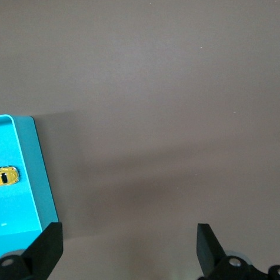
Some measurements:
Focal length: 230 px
How far is the bin at (x=38, y=175) in front of your fingers, counting only the direction they point? -> About 37.0 centimetres
Is the bin at (x=38, y=175) located on the left relative to the gripper in this image? -> Yes
